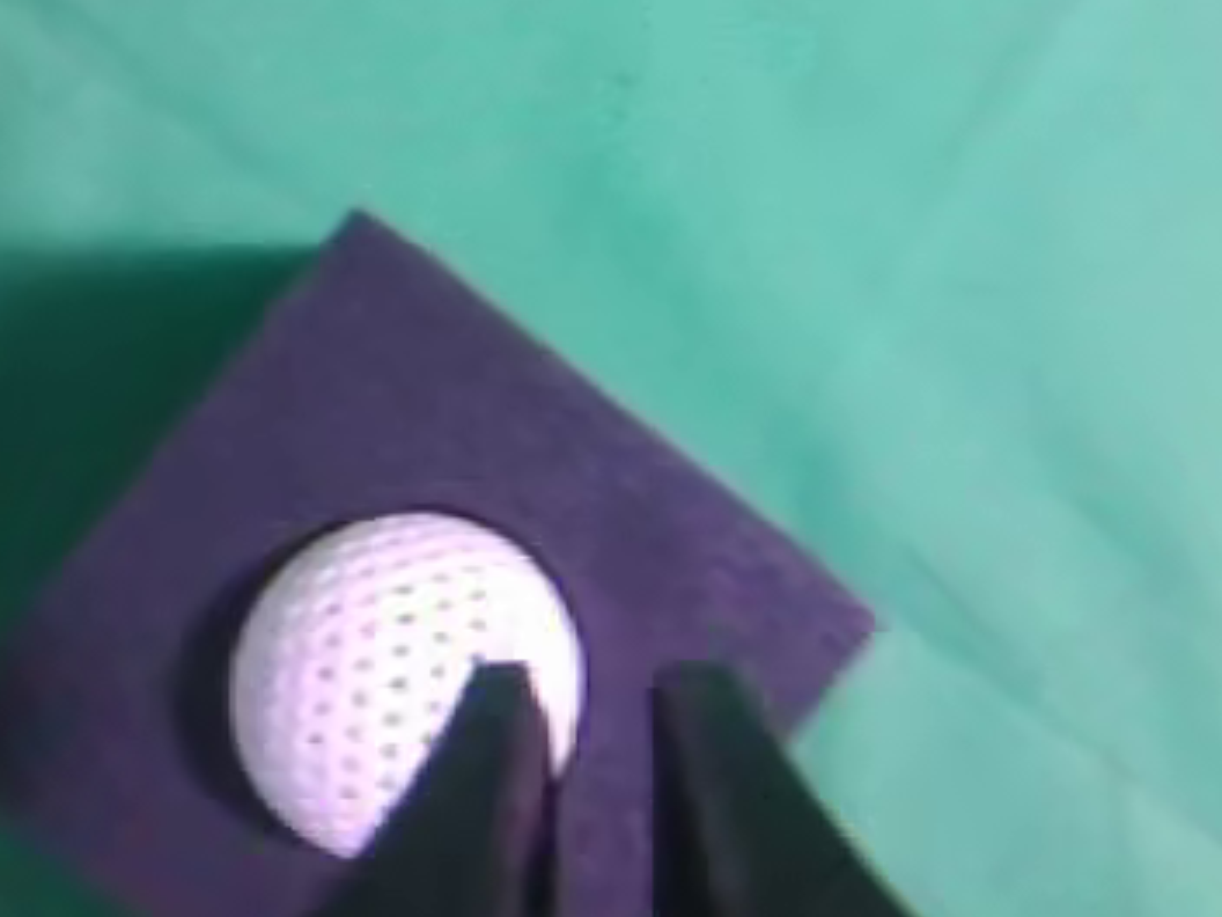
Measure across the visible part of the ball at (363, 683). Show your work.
Physical size ≈ 4.1 cm
Opposite edges: (233, 737), (564, 602)
Apparent size = √((564 - 233)² + (737 - 602)²) = 357 px
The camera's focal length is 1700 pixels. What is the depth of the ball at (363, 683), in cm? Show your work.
Distance from the camera = focal length × physical size / apparent size = 1700 × 4.1 / 357 = 19.5 cm
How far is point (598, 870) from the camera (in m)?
0.20
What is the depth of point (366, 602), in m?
0.19
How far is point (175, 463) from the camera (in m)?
0.20
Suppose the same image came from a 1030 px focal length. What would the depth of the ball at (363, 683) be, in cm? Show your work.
Distance from the camera = focal length × physical size / apparent size = 1030 × 4.1 / 357 = 11.8 cm
